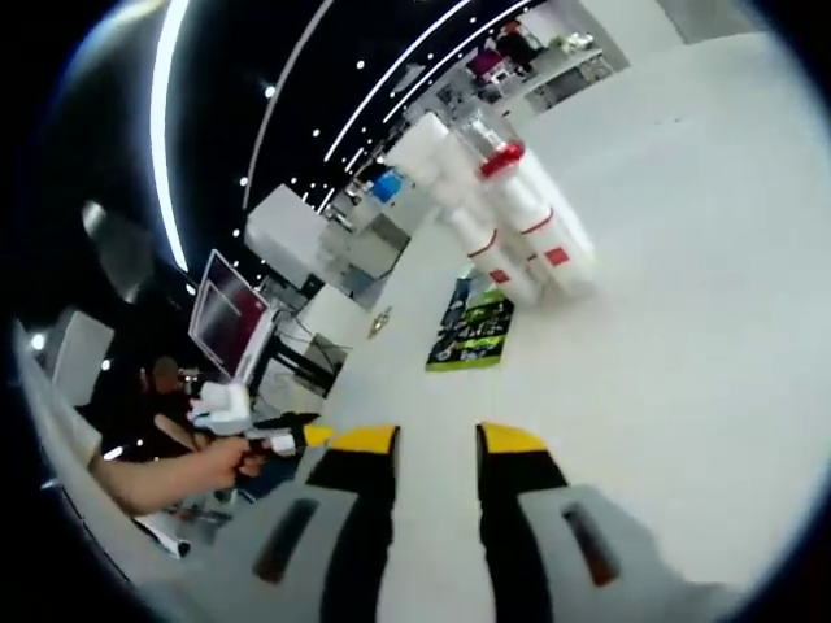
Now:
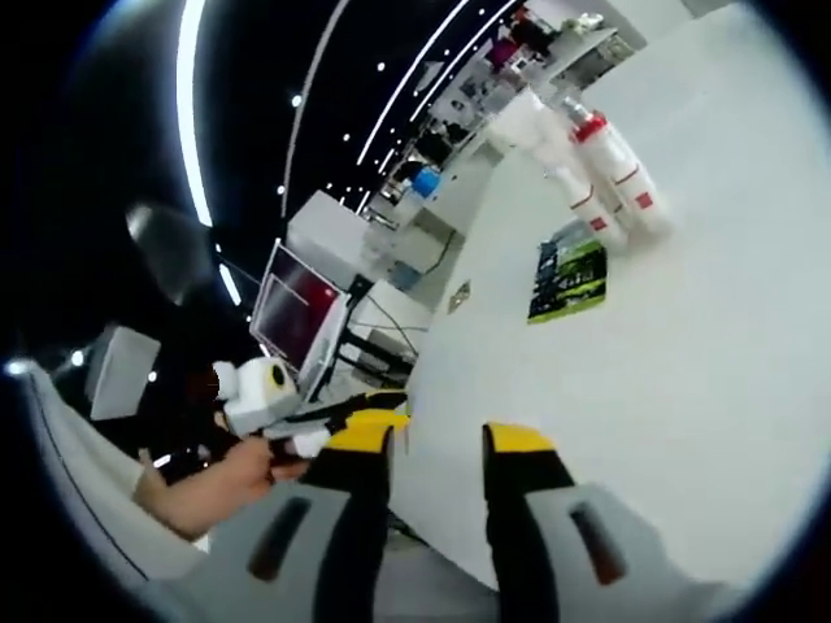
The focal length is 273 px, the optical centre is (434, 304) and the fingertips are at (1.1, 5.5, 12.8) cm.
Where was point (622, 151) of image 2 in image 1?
[534, 195]
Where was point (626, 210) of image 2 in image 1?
[540, 261]
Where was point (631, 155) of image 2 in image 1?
[550, 198]
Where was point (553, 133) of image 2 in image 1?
[455, 167]
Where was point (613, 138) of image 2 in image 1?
[524, 179]
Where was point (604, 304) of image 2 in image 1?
[499, 365]
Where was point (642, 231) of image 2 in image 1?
[555, 288]
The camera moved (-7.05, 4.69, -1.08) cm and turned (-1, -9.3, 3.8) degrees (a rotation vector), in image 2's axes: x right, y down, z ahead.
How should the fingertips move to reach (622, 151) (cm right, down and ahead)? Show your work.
Match in image 1: (534, 195)
Lens distortion: too large to triangulate
Estimated depth ~ 16.1 cm
Right of the camera ~ 15.8 cm
Down from the camera ~ -13.0 cm
Offset = (right, down, depth) - fingertips = (15.8, -13.0, 16.1) - (1.1, 5.5, 12.8) = (14.7, -18.5, 3.3) cm
Would closing now pinch that exact spot? no
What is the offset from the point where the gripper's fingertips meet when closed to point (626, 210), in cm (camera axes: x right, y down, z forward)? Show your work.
Match in image 1: (540, 261)
Lens distortion: too large to triangulate
Estimated depth ~ 20.9 cm
Right of the camera ~ 19.0 cm
Down from the camera ~ -9.3 cm
Offset = (right, down, depth) - fingertips = (19.0, -9.3, 20.9) - (1.1, 5.5, 12.8) = (17.9, -14.8, 8.1) cm
Would closing now pinch that exact spot? no
